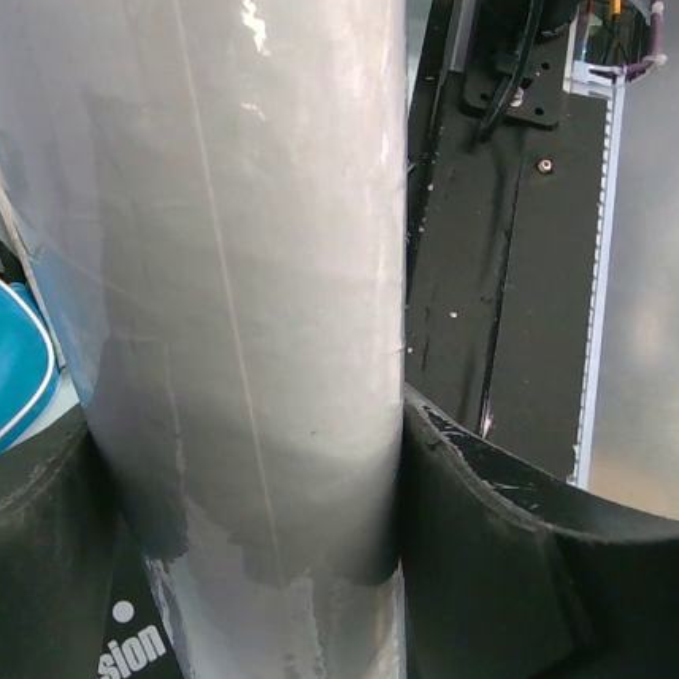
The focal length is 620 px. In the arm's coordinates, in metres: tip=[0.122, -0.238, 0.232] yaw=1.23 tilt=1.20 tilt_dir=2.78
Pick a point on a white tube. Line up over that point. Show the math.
White tube: at (189, 102)
Spot straight below the gripper: (262, 395)
Error right in the picture: about -0.012 m
Error up in the picture: about 0.016 m
Picture right, in the arm's axes = (cos(yaw), sin(yaw)) = (cos(1.23), sin(1.23)) = (0.334, 0.942)
Picture up, in the arm's axes = (-sin(yaw), cos(yaw)) = (-0.942, 0.334)
Move = error right * picture right + error up * picture up = -0.012 * (0.334, 0.942) + 0.016 * (-0.942, 0.334) = (-0.019, -0.006) m
New position = tip + move = (0.122, -0.238) + (-0.019, -0.006) = (0.103, -0.244) m
Length of the move = sqrt((-0.019)^2 + (-0.006)^2) = 0.01992 m
Lined up already (within 0.02 m)? 0.01992 < 0.02, so yes
